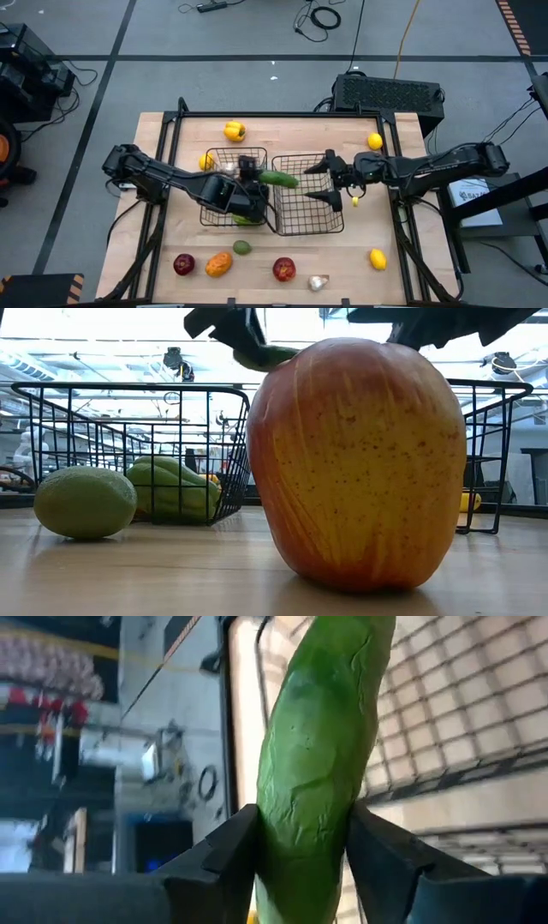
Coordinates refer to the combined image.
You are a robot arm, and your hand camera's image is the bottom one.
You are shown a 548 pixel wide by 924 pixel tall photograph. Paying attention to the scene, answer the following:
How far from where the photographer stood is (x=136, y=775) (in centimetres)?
341.2

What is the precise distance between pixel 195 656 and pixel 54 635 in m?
3.05

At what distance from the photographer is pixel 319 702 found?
0.297 feet

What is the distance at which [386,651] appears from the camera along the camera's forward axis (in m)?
0.10

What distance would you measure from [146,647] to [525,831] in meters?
5.14

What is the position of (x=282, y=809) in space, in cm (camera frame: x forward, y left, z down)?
(9.1, -0.2, 1.2)

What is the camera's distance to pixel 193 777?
8.914 feet

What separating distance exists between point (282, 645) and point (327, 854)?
0.44 m

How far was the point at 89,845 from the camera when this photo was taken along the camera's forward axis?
7.729 feet

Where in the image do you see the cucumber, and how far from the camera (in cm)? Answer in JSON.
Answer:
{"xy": [304, 813], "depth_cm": 9.0}

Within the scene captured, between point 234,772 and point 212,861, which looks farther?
point 234,772

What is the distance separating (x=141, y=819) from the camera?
2436mm

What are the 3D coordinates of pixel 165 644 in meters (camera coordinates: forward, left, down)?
(3.699, 1.485, -1.736)

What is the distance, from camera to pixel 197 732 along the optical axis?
9.015ft

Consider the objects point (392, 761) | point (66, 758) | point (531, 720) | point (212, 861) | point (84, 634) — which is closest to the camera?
point (212, 861)

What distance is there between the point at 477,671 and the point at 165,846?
2.63 m

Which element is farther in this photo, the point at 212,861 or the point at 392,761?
the point at 392,761

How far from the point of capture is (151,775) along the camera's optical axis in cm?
317.0
